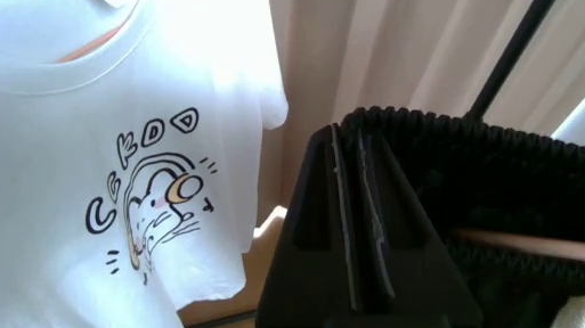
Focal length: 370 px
The point at (180, 185) sits 51cm from the camera.
The point at (0, 85) sits 25cm from the camera.
The point at (49, 283) sits 34cm from the camera.
The point at (397, 19) sits 81cm from the camera.
The point at (268, 38) sits 52cm from the camera.
The point at (18, 25) sits 26cm from the camera.
The depth of the point at (538, 117) is 139cm.
